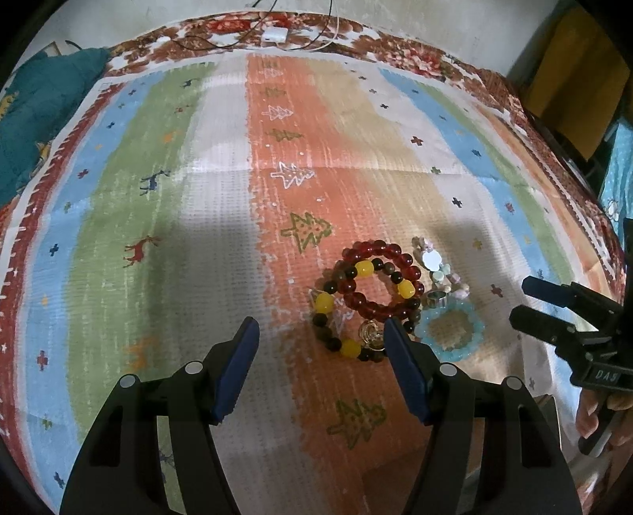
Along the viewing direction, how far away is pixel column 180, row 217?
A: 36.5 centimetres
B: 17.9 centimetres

B

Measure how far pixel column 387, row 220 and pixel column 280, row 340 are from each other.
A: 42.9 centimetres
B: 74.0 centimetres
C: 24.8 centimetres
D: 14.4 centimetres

D

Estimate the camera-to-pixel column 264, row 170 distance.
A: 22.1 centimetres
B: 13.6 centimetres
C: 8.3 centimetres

A

